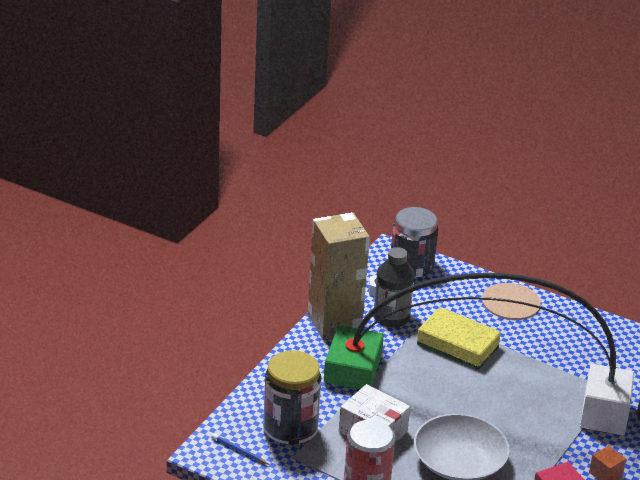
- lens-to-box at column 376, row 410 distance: 7.7 ft.
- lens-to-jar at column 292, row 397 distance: 7.5 ft.
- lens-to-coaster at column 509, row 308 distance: 8.7 ft.
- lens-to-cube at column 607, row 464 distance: 7.6 ft.
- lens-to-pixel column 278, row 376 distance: 7.5 ft.
